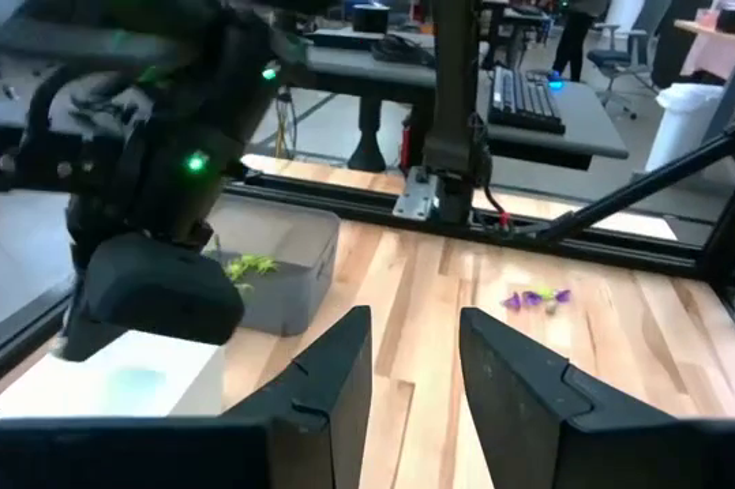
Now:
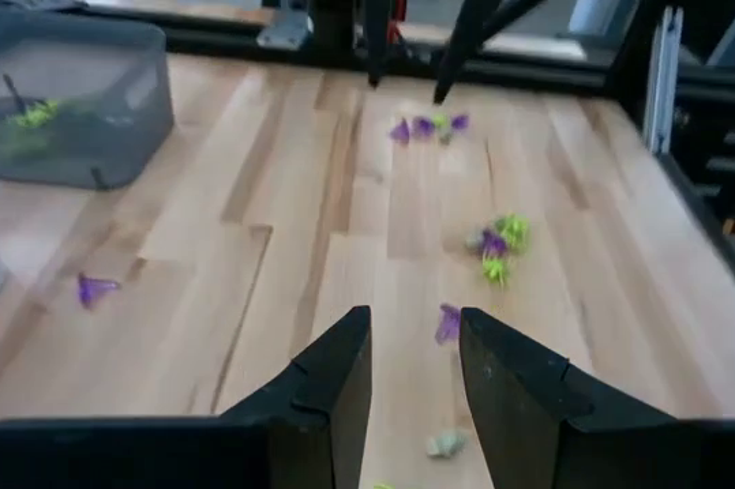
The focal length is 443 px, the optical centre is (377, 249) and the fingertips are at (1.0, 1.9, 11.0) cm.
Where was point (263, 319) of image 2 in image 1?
[414, 465]
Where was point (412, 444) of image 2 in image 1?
out of view
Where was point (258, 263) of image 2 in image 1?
[405, 416]
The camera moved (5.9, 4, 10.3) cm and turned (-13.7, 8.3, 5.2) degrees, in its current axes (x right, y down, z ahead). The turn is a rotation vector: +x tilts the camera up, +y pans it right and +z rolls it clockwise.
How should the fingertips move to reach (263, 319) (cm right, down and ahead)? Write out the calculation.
Same point in image 1: (414, 465)
Lens distortion: small
With the camera's turn undone = (414, 465) rotated by (13.7, -8.3, -5.2) degrees = (362, 344)
Shift in x = 362 - 263 = 99 px
Pixels from centre = 362 - 377 = -15 px
Depth = (focal length · move right - pixels from centre · move ahead) / shift = (443 · 5.9 - (-15) · 10.3) / 99 = (2613.7 - (-154.5)) / 99 = 2768.2 / 99 = 28.0 cm
Right of the camera = (x - centre x) · depth / focal length = (263 - 377) · 28.0 / 443 = -7.2 cm
Down from the camera = (y - centre y) · depth / focal length = (319 - 249) · 28.0 / 443 = 4.4 cm
From the fingertips = (right, down, depth) - fingertips = (-7.2, 4.4, 28.0) - (1.0, 1.9, 11.0) = (-8.2, 2.5, 17.0) cm
If I closed now, would that point be between the fingertips? no
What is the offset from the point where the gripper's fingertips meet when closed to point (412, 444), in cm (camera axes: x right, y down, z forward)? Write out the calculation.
Same point in image 1: out of view, so can't triangulate
Estimated depth ≈ 23.4 cm
Right of the camera = (x - centre x) · depth / focal length = (412 - 377) · 23.4 / 443 = 1.8 cm
Down from the camera = (y - centre y) · depth / focal length = (444 - 249) · 23.4 / 443 = 10.3 cm
From the fingertips = (right, down, depth) - fingertips = (1.8, 10.3, 23.4) - (1.0, 1.9, 11.0) = (0.8, 8.4, 12.4) cm
If I closed now, would that point be between the fingertips? no
